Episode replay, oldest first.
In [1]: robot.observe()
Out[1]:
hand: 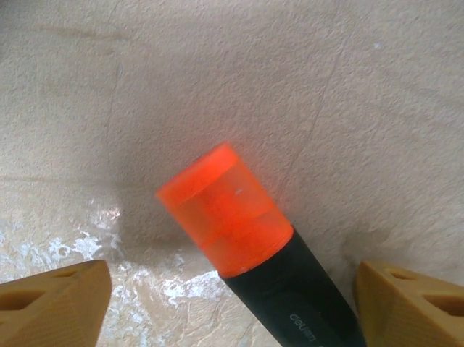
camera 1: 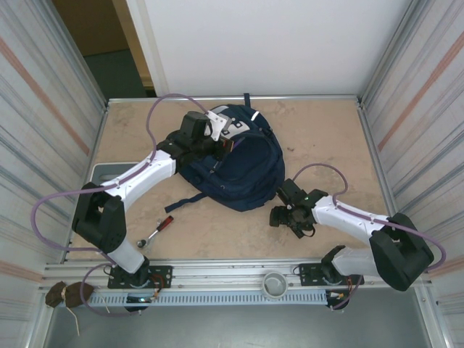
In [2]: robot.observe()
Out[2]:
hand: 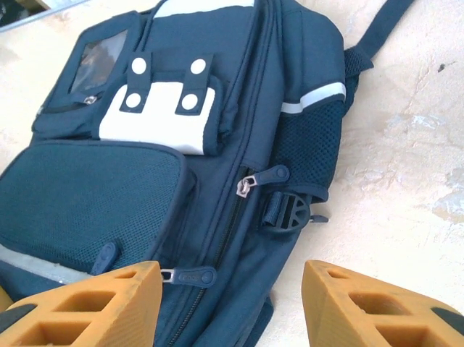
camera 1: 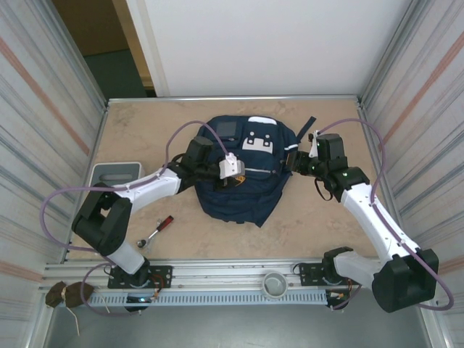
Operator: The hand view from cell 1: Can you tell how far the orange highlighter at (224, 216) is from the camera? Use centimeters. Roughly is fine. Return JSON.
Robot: {"answer_cm": 8}
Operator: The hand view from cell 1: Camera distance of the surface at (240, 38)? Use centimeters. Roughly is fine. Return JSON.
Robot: {"answer_cm": 7}
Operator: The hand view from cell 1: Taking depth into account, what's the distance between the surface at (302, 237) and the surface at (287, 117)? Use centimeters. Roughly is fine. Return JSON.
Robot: {"answer_cm": 4}
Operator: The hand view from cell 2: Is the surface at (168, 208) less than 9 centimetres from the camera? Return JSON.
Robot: {"answer": false}
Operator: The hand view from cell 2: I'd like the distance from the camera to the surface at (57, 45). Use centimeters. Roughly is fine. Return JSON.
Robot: {"answer_cm": 52}
